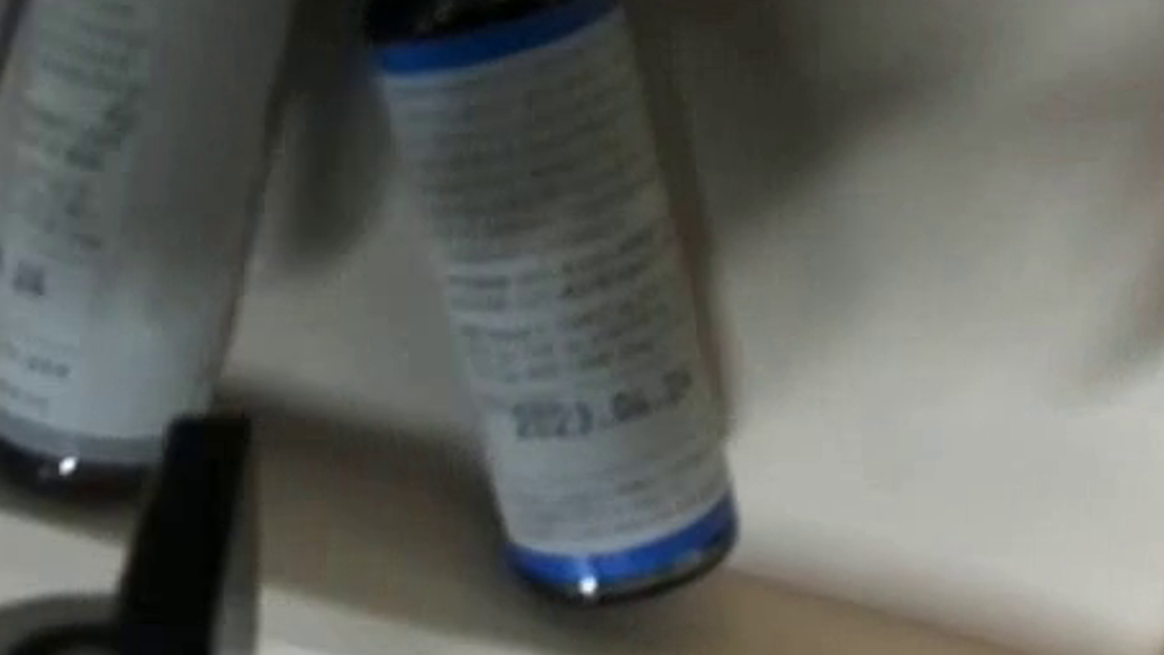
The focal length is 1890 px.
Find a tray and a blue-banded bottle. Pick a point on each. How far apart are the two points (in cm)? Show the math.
Tray: at (1003, 224), depth ≈ 19.4 cm
Blue-banded bottle: at (551, 224), depth ≈ 17.2 cm
Difference in the image plane ≈ 4.8 cm
Depth difference = 19.4 - 17.2 = 2.2 cm
Straight-line distance = √(difference in the image plane² + depth difference²) = √(4.8² + 2.2²) = 5.3 cm
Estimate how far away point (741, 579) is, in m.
0.206
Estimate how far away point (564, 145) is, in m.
0.171
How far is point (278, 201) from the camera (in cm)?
19.4
